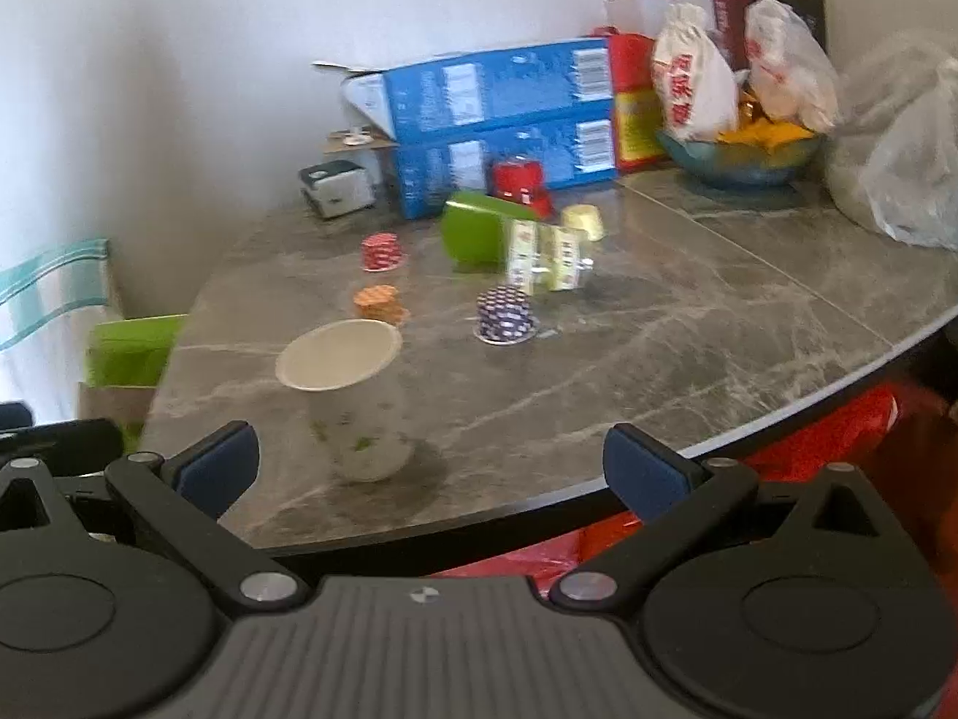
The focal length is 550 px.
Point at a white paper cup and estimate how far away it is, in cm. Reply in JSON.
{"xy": [338, 419], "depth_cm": 28.6}
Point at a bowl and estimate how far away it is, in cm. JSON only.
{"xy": [720, 165], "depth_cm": 58.0}
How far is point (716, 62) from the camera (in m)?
0.571
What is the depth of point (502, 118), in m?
0.689
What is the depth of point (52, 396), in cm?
84.4
